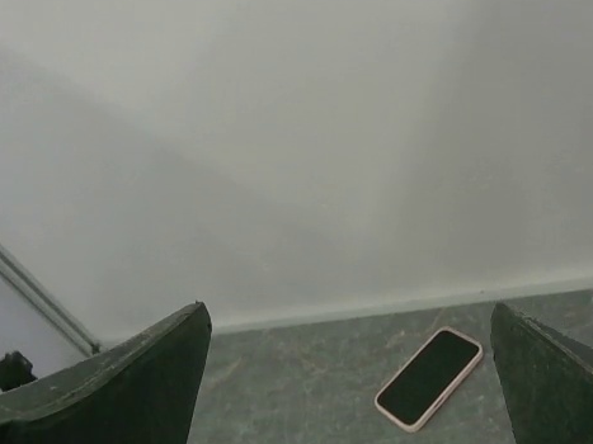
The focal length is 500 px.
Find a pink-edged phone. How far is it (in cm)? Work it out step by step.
Position in the image: (429, 377)
Edges: (391, 419), (465, 335)
Size in pixels = √((465 − 391)² + (419 − 335)²) = 112 px
Physical size ≈ 15.2 cm
Depth = focal length × physical size ÷ size in pixels = 500 × 15.2 ÷ 112 = 67.9 cm
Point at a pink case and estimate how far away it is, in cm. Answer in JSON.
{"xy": [478, 358], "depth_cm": 65.3}
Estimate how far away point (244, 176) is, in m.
0.70
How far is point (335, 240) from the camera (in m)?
0.75
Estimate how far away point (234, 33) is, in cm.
57.0
